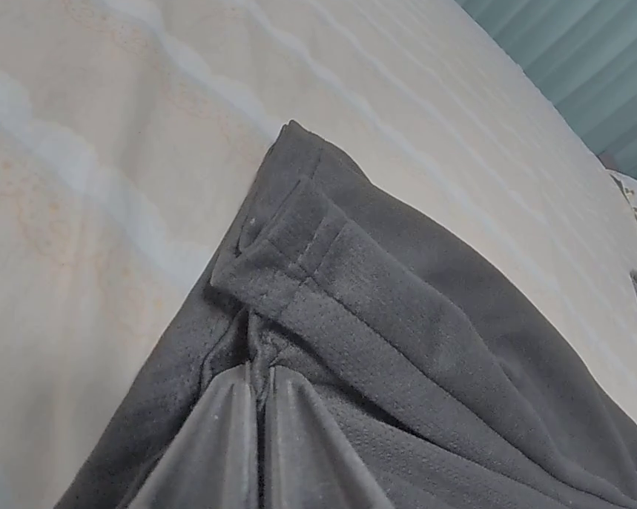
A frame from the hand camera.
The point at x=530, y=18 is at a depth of 48.8 in.
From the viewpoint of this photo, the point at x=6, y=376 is 2.5 in away.
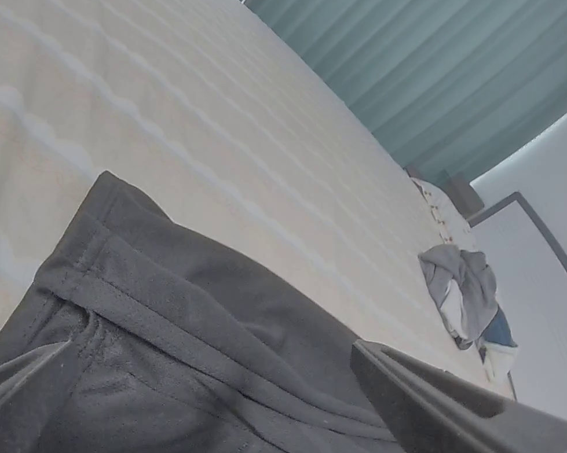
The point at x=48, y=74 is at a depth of 6.1 in.
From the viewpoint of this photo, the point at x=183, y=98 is 10.8 in away.
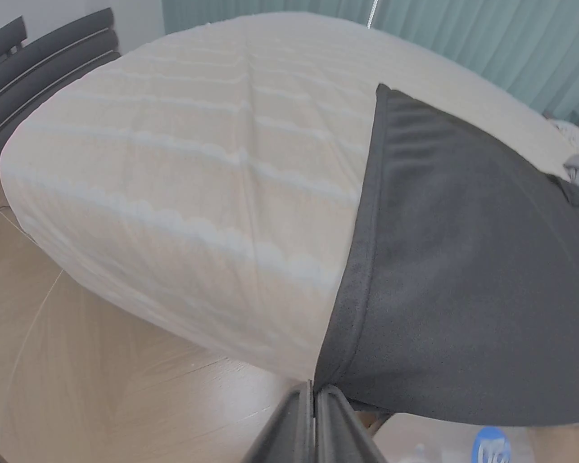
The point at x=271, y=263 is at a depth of 6.2 in.
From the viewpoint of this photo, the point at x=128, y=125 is 9.1 in away.
